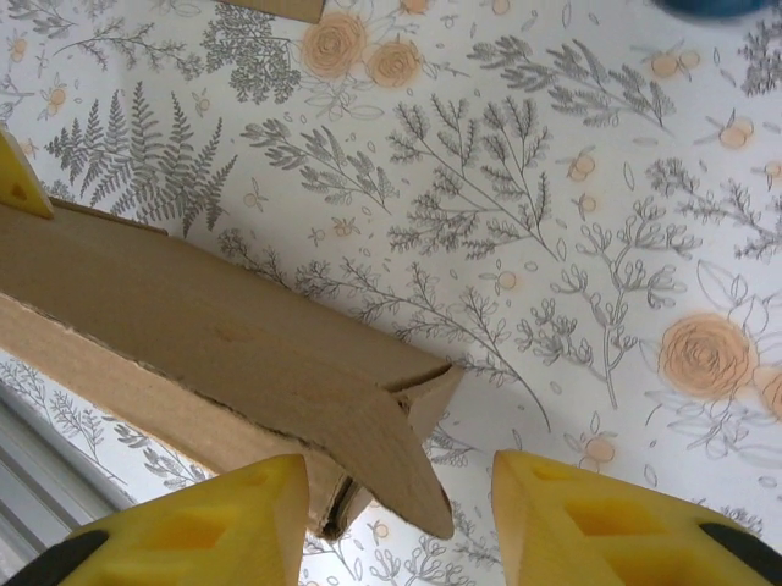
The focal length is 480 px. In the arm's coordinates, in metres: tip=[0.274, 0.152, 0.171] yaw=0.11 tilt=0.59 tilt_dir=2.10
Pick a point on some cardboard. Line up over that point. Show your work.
Cardboard: at (128, 287)
Where the gripper would land: (478, 388)
Offset right in the picture ≈ -0.088 m
Offset up in the picture ≈ 0.043 m
Picture right, in the arm's axes = (cos(yaw), sin(yaw)) = (cos(0.11), sin(0.11)) = (0.994, 0.110)
Picture up, in the arm's axes = (-sin(yaw), cos(yaw)) = (-0.110, 0.994)
Move = offset right × picture right + offset up × picture up = -0.088 × (0.994, 0.110) + 0.043 × (-0.110, 0.994) = (-0.092, 0.033) m
Goal = tip + move = (0.274, 0.152) + (-0.092, 0.033) = (0.182, 0.185) m
Distance to move = √((-0.092)² + 0.033²) = 0.098 m
Already lined up (within 0.02 m)? 0.098 ≥ 0.02, so no
